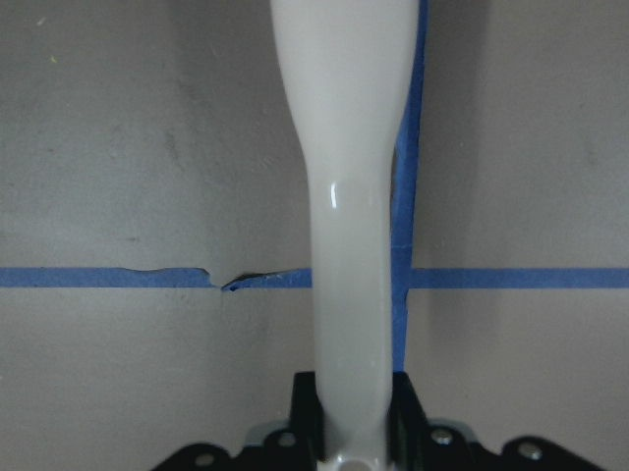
Guess how far the surface at [451, 47] is from the lens. Answer: Roughly 163 millimeters
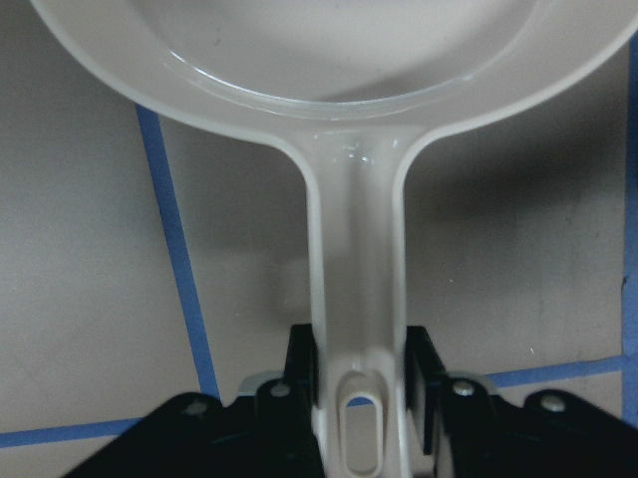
Guess how far the surface at [344, 446] is from the lens. Answer: Roughly 156 millimeters
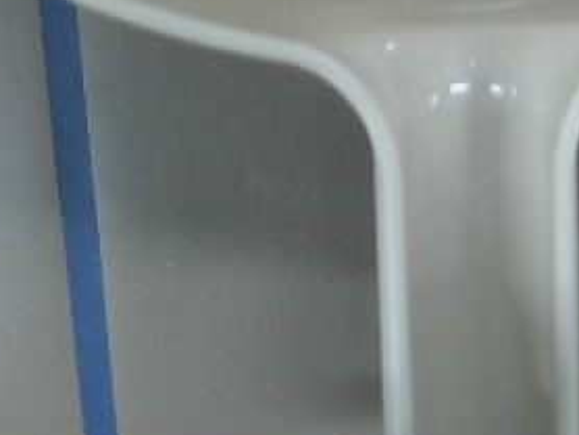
Guess how far the surface at [57, 238] is from the lens. Answer: Roughly 275 millimeters
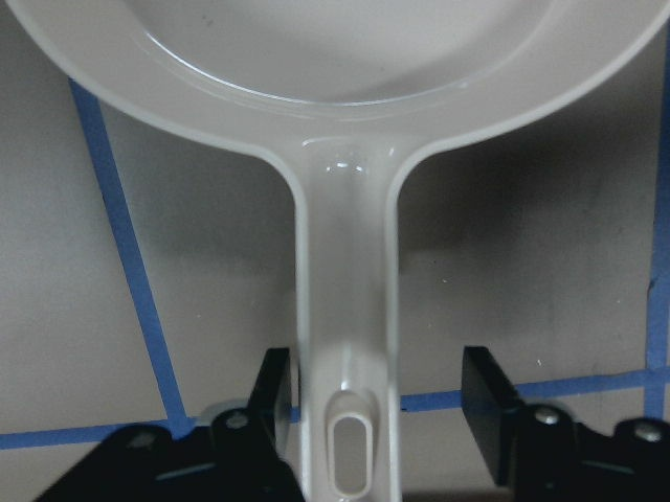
Guess how far the surface at [83, 127] is from the lens. Answer: Roughly 205 millimeters
